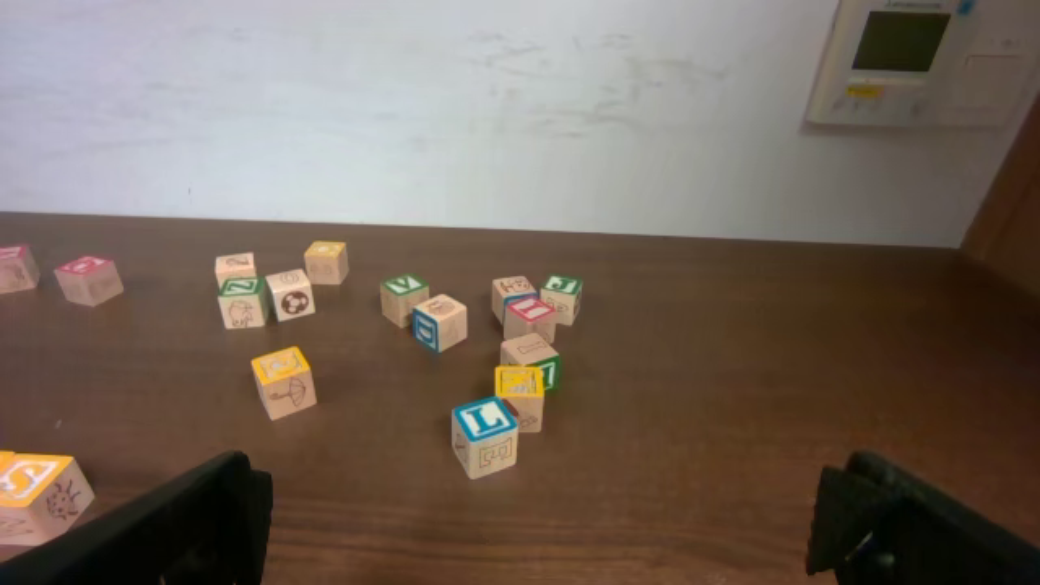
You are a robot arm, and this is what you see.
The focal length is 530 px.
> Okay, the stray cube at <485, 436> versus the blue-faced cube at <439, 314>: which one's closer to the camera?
The stray cube.
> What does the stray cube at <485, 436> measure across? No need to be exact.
4 centimeters.
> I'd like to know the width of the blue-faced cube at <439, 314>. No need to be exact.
5 centimeters.
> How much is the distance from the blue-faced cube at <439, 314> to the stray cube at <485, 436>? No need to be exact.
13 centimeters.
